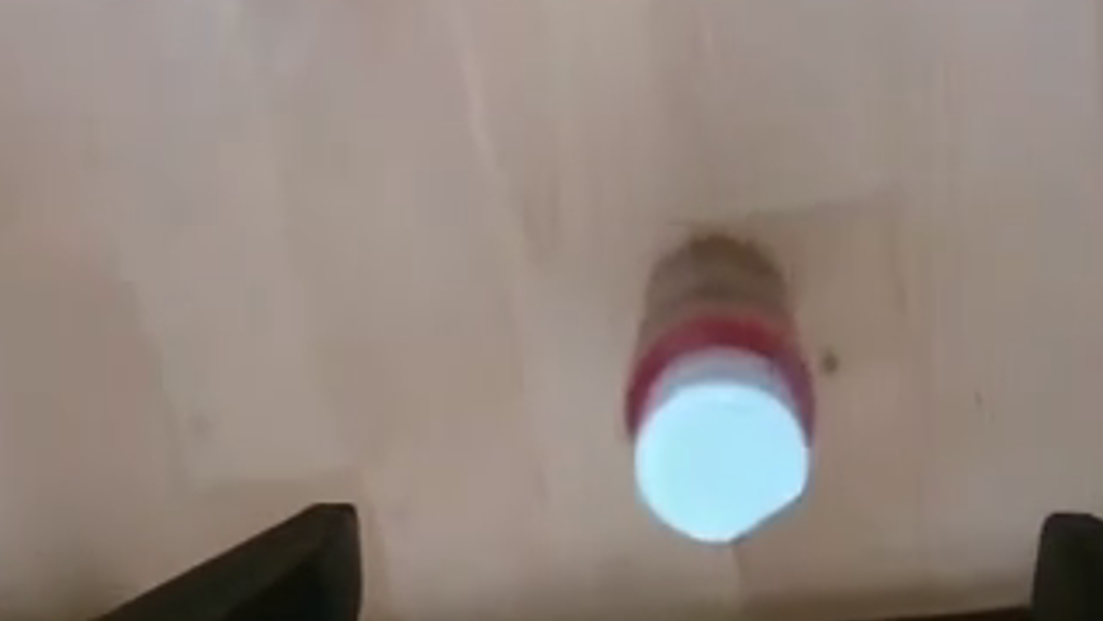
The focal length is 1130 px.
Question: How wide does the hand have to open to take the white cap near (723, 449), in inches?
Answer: 1.0 inches

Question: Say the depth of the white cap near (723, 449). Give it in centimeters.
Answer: 17.3 centimeters

